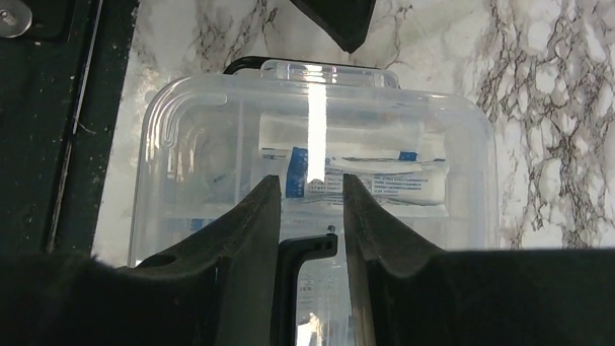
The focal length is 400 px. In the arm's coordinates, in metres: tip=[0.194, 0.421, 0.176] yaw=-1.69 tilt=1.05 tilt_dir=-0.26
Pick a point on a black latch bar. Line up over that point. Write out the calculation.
Black latch bar: at (304, 249)
Spot straight below the gripper: (296, 186)
Error right in the image ≈ 0.001 m
Error up in the image ≈ -0.026 m
Image right, in the arm's axes = (cos(yaw), sin(yaw)) = (cos(-1.69), sin(-1.69)) = (-0.119, -0.993)
Image up, in the arm's axes = (-sin(yaw), cos(yaw)) = (0.993, -0.119)
Move = error right * image right + error up * image up = 0.001 * (-0.119, -0.993) + (-0.026) * (0.993, -0.119) = (-0.026, 0.002) m
Goal = tip + move = (0.194, 0.421) + (-0.026, 0.002) = (0.168, 0.423) m
Distance to move = sqrt((-0.026)^2 + 0.002^2) = 0.026 m
Lined up to begin with (within 0.02 m)? 0.026 >= 0.02, so no
